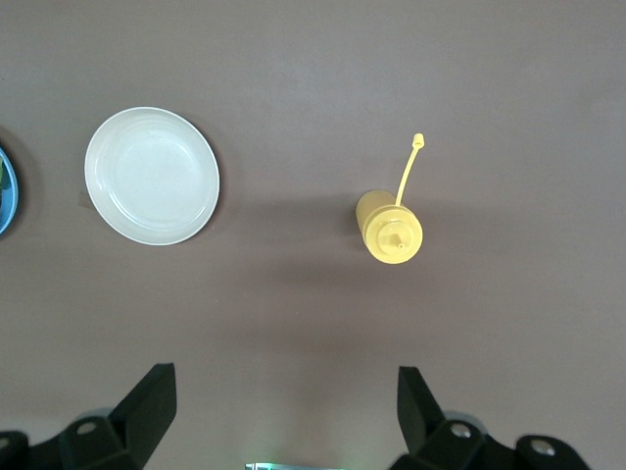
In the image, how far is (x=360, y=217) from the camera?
0.487m

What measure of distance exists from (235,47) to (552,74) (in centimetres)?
43.4

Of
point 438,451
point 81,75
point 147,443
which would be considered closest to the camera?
point 438,451

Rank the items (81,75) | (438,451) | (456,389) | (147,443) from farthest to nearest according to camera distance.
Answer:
(456,389) > (81,75) > (147,443) > (438,451)

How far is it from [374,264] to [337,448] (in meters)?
0.350

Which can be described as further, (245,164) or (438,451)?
(245,164)

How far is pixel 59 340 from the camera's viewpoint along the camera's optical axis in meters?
0.645

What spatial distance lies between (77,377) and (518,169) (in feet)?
2.615

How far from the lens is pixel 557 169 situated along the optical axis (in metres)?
0.539

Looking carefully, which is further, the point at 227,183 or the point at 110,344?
the point at 110,344

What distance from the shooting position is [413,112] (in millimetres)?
531

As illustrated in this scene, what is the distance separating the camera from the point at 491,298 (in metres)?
0.590

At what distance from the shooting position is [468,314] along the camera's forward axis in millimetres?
598

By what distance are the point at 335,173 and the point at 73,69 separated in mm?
402

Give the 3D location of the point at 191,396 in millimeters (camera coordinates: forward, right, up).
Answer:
(658, -212, -283)

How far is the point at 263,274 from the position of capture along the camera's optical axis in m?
0.598

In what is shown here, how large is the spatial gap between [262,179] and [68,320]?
0.412 meters

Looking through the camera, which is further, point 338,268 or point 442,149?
point 338,268

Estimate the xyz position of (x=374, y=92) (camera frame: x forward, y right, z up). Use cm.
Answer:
(52.8, 8.6, 19.8)

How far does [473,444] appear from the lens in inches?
3.86

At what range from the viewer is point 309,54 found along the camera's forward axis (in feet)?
1.707

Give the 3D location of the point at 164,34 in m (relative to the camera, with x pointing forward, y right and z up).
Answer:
(0.523, -0.206, 0.277)

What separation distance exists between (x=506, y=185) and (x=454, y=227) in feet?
0.310
